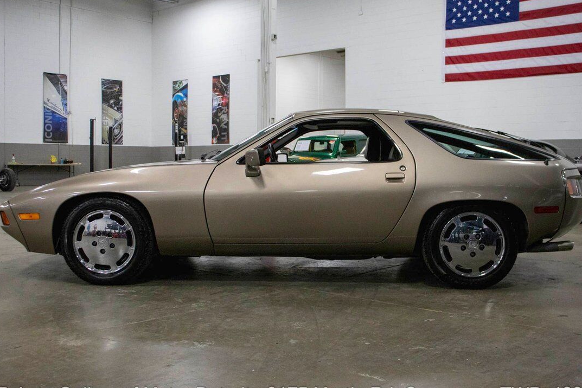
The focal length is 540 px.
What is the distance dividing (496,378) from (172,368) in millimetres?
1456

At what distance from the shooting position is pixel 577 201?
12.9ft

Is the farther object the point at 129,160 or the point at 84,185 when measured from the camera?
the point at 129,160

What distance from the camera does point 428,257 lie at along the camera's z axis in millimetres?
3935

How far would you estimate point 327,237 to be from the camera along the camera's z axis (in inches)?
154

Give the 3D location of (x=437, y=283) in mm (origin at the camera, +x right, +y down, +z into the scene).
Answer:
(1155, 703, 4245)

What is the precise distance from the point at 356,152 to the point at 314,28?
7.49m

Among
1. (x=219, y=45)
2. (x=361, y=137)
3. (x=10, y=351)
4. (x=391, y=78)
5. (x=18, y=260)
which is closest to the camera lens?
(x=10, y=351)

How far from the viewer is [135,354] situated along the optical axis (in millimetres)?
2651

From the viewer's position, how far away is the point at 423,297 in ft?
12.5

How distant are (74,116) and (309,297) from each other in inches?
665

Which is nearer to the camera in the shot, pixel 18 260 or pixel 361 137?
pixel 18 260

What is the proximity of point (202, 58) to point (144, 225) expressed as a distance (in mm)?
15879

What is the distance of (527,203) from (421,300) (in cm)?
104

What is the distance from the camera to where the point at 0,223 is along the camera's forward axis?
7958 mm

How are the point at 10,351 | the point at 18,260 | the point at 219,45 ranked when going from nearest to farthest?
the point at 10,351
the point at 18,260
the point at 219,45

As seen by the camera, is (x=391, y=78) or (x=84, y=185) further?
(x=391, y=78)

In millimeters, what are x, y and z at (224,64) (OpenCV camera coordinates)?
(-2263, -4407, 18214)

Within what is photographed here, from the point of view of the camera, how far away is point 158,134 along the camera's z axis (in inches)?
811

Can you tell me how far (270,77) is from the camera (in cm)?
1039

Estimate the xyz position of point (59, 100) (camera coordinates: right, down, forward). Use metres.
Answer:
(-7.76, -3.14, 18.07)

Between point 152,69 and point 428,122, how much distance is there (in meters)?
18.3

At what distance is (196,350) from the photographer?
8.89 ft
